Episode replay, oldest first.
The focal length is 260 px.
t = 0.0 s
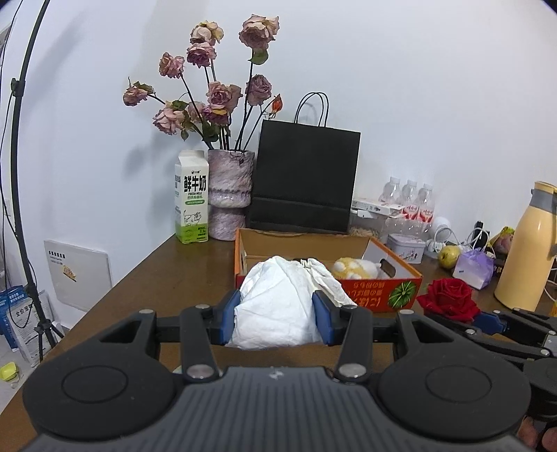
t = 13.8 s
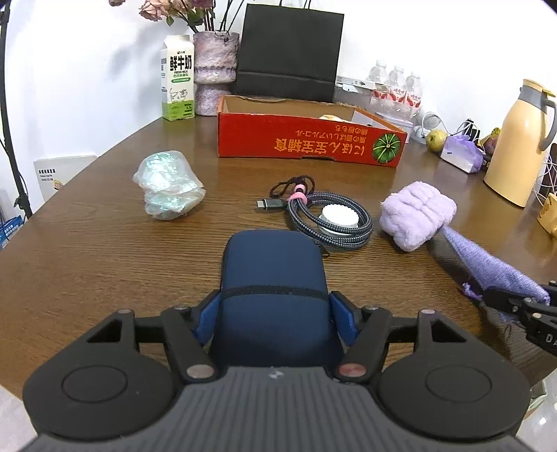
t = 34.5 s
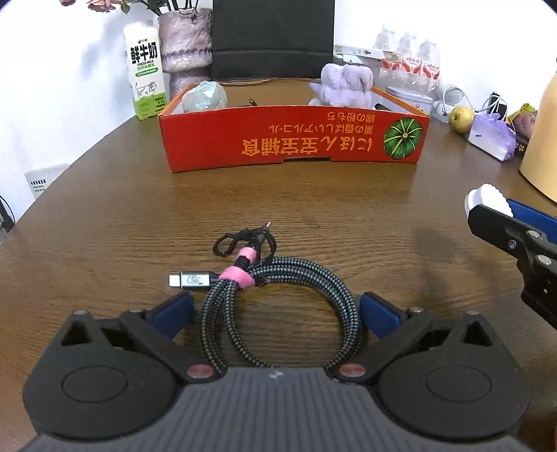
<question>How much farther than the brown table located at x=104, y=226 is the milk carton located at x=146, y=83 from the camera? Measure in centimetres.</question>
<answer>22.8cm behind.</answer>
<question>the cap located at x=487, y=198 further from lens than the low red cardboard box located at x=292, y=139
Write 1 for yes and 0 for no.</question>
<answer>0</answer>
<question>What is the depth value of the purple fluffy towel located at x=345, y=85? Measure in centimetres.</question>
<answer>It's 24.2cm away.</answer>
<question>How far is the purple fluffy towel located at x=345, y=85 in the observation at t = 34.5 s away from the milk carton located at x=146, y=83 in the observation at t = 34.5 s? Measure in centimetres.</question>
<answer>Around 43.7cm, point to point.</answer>
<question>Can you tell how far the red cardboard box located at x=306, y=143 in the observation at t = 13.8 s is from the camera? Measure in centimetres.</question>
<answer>It's 39.2cm away.</answer>
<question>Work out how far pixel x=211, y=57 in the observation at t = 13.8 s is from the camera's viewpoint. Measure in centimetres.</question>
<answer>Pixel x=211, y=57 in the observation at t = 13.8 s sits about 53.3cm away.</answer>
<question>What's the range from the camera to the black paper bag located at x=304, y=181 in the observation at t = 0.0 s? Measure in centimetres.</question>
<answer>It's 64.4cm away.</answer>
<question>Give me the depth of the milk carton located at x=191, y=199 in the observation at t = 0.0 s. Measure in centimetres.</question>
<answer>The camera is 61.6cm from the milk carton located at x=191, y=199 in the observation at t = 0.0 s.</answer>
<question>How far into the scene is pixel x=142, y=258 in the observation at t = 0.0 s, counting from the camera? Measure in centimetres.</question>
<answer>It's roughly 84.6cm from the lens.</answer>
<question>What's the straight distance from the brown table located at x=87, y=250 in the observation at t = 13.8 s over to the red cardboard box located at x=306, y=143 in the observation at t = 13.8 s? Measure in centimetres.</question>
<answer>Around 33.7cm, point to point.</answer>
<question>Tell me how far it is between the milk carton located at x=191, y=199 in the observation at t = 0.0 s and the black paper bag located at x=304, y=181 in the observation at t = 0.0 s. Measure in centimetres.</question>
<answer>Estimated: 28.3cm.</answer>
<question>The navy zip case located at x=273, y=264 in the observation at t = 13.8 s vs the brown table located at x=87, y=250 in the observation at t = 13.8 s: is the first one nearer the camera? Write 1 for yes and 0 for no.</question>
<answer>1</answer>
